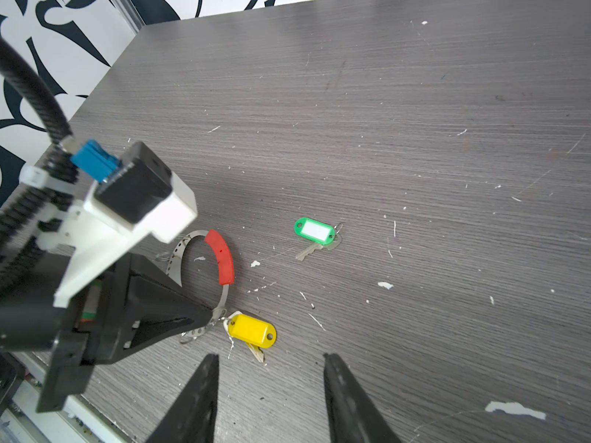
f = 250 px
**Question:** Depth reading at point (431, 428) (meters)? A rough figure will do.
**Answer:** 0.19 meters.

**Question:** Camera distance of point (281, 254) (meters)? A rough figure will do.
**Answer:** 0.28 meters.

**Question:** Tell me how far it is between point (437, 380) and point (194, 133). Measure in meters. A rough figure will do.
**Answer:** 0.44 meters.

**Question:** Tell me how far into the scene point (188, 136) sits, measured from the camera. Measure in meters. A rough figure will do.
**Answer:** 0.41 meters.

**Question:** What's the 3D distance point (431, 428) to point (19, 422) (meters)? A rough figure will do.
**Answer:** 0.43 meters.

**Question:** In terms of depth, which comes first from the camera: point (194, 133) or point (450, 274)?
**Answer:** Point (450, 274).

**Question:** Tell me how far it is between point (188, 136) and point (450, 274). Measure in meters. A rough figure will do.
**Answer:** 0.41 meters.

